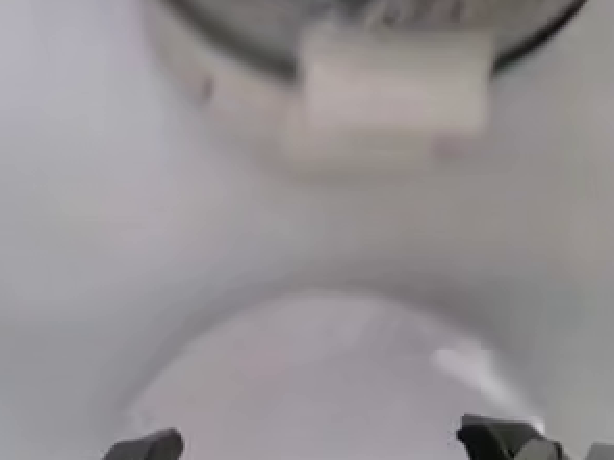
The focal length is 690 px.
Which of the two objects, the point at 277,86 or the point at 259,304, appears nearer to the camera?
the point at 277,86

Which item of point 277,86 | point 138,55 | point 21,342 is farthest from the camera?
point 138,55

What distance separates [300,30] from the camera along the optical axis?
306 millimetres

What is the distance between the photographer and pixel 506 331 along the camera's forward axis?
0.50 metres

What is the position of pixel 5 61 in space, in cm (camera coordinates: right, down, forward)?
(-21.3, -11.8, 48.5)

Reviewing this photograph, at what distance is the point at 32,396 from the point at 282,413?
165mm

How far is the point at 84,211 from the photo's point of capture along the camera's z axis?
472 mm

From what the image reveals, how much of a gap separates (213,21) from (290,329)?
0.702ft

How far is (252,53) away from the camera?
0.34 metres

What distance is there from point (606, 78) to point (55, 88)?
42.4cm

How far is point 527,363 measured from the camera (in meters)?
0.50

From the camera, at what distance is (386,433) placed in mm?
464

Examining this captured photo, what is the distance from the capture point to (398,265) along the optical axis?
1.646 ft

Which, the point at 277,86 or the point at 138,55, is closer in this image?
the point at 277,86

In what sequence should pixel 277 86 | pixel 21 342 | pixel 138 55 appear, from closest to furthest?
1. pixel 277 86
2. pixel 21 342
3. pixel 138 55

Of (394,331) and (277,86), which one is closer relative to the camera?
(277,86)

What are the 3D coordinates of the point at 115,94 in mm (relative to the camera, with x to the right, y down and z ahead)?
(-137, -96, 492)

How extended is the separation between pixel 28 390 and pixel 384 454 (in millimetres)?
243

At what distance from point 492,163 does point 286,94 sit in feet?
0.73

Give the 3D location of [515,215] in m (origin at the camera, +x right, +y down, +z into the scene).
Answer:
(0.157, -0.010, 0.525)

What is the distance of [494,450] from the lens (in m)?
0.20

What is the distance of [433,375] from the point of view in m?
0.48

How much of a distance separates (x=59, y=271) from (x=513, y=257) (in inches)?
12.89
